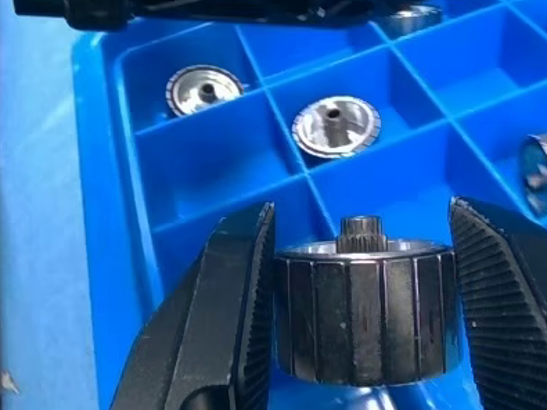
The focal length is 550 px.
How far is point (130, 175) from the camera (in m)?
0.18
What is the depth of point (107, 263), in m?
0.16
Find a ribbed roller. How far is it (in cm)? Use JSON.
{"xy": [362, 310], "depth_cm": 8.9}
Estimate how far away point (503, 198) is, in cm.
16.5
